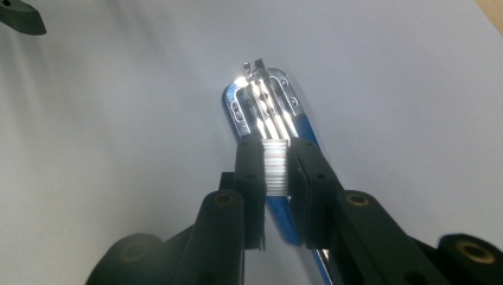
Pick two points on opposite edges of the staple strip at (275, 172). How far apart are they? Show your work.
Physical size ≈ 2.2 cm
Endpoints: (275, 139), (275, 195)
Apparent size = 195 − 139 = 56 px
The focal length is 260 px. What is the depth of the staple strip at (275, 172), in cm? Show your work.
Depth = focal length × physical size / apparent size = 260 × 2.2 / 56 = 10.2 cm
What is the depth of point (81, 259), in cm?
18.9
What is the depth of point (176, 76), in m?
0.225
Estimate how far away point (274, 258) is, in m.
0.185
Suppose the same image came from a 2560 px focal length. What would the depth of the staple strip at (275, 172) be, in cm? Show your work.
Depth = focal length × physical size / apparent size = 2560 × 2.2 / 56 = 100.6 cm
